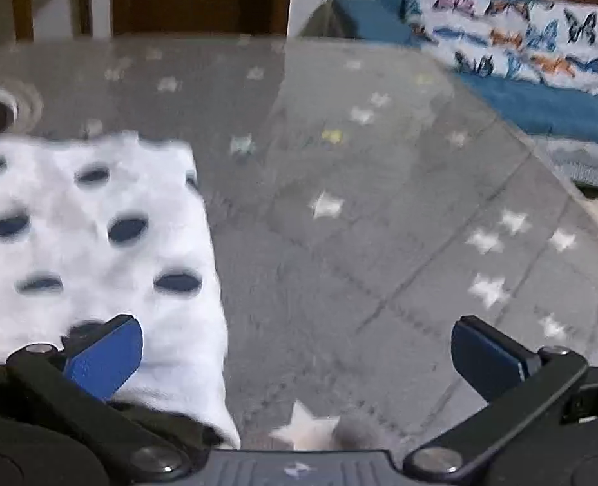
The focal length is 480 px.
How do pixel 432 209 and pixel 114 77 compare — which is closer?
pixel 432 209

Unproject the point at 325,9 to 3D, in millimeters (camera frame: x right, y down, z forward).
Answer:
(123, -1053, 1975)

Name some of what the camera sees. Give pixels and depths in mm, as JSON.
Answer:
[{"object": "blue sofa", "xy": [587, 106], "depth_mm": 1649}]

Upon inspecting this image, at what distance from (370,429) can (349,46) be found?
57.1 cm

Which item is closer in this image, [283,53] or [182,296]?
[182,296]

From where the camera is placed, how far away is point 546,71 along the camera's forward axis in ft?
5.945

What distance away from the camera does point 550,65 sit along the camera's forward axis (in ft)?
6.006

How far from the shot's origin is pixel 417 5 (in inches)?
71.04

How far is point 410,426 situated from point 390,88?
39.4cm

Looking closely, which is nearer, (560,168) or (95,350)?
(95,350)

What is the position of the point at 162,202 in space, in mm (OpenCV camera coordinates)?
(-68, -20, 232)

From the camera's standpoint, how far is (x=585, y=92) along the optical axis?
1.812m

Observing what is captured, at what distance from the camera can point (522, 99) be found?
1.576 meters

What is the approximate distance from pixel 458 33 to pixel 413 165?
1.756 metres

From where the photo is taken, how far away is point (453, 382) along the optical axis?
0.186 m

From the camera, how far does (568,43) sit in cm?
186.4

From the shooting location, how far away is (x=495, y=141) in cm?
40.0

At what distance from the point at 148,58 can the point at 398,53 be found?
34.1cm
